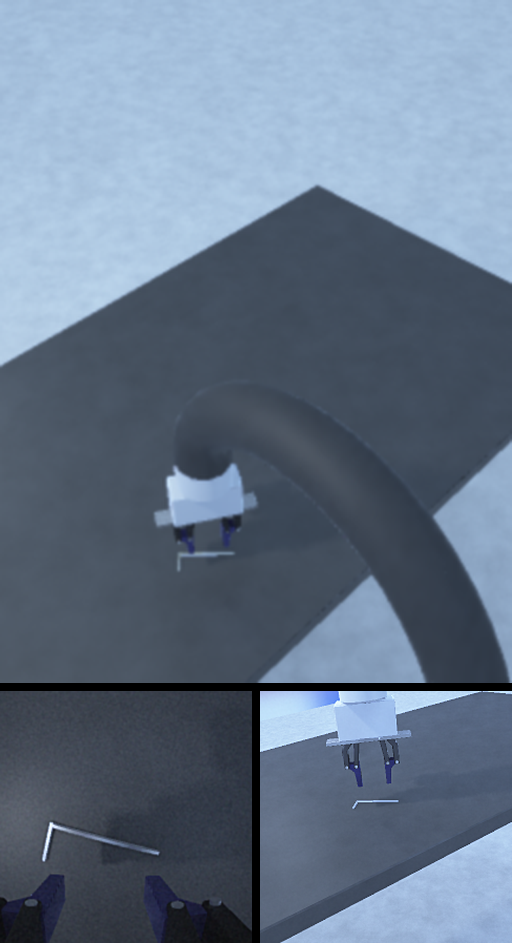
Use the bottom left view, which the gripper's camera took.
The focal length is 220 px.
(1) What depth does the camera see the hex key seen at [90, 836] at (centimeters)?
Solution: 14.2 cm.
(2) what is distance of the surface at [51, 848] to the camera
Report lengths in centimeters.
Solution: The surface at [51, 848] sits about 14.5 cm away.
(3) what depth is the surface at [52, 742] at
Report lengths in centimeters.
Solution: 13.5 cm.
